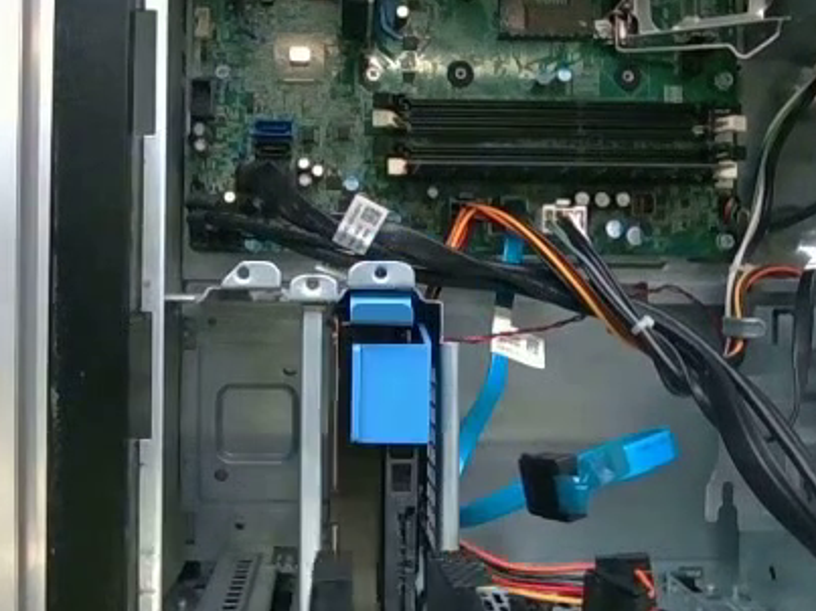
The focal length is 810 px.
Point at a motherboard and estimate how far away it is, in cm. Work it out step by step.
Location: (448, 13)
Edges: (188, 15), (713, 24)
Size in the image = √((713 − 188)² + (24 − 15)²) = 525 px
Actual size ≈ 22.4 cm
Depth = focal length × actual size / size in the image = 810 × 22.4 / 525 = 34.6 cm
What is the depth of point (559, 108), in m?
0.35
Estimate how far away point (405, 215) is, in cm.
35.3
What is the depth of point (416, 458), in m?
0.22
